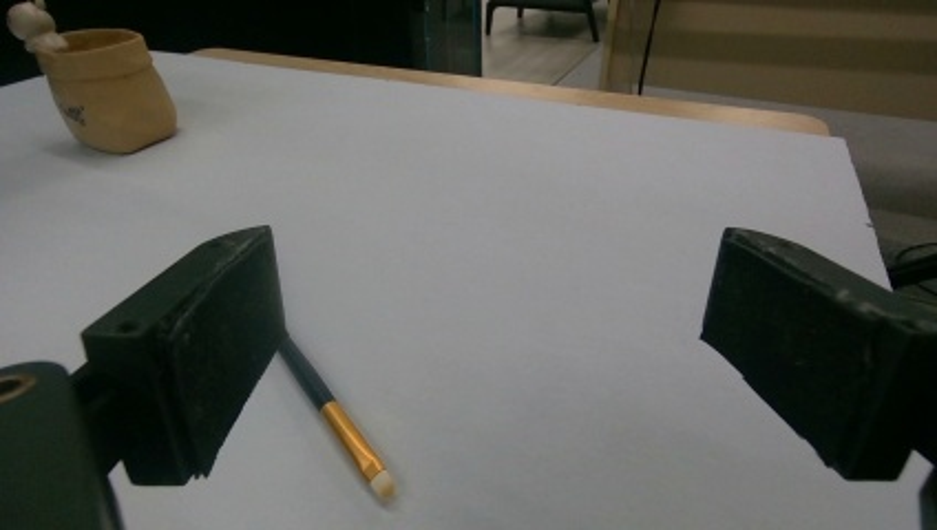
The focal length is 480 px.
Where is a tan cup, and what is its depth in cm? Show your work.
Location: (107, 89)
Edges: (81, 31), (136, 150)
Size in pixels = √((136 - 81)² + (150 - 31)²) = 131 px
Physical size ≈ 10.4 cm
Distance = focal length × physical size / size in pixels = 480 × 10.4 / 131 = 38.1 cm
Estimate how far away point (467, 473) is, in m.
0.161
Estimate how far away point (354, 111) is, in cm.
43.4
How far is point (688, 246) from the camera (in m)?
0.254
